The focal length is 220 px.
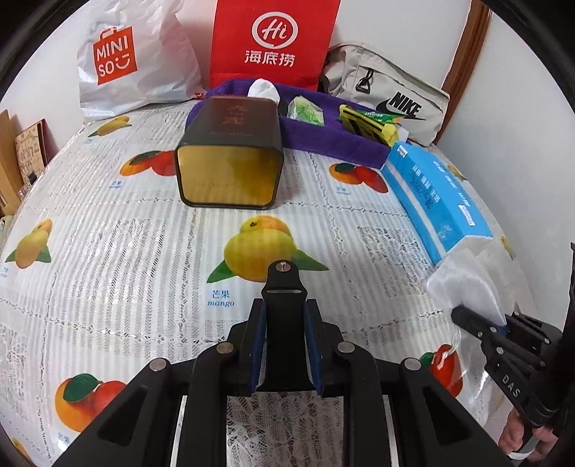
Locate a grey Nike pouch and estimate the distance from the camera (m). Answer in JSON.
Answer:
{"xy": [388, 97], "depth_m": 0.352}

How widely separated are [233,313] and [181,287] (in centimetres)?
3.9

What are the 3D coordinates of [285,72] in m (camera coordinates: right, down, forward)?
(0.004, -0.353, 0.335)

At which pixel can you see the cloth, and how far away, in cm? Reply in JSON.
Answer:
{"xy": [464, 287], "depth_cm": 14.8}

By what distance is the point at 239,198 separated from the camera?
6.98 inches

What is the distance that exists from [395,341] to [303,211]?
0.445 ft

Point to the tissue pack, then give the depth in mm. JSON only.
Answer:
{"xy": [435, 194], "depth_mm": 185}

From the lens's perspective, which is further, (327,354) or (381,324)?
(381,324)

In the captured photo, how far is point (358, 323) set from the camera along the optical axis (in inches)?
5.67

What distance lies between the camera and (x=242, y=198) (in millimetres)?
178

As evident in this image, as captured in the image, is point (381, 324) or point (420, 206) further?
point (420, 206)

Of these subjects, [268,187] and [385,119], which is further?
[385,119]

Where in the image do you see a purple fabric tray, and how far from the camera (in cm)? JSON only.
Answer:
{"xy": [323, 135], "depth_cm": 24.4}

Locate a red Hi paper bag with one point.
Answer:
(273, 40)

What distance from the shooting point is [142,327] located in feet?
0.37

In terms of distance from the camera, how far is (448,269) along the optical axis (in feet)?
0.53

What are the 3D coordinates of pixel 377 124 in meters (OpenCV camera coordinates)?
(0.127, -0.172, 0.247)

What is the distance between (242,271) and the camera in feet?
0.50

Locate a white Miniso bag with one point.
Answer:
(126, 65)

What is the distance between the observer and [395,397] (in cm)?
6.0

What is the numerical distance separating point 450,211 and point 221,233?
8.34 inches

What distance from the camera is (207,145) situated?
5.21 inches

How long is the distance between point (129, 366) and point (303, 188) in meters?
0.21
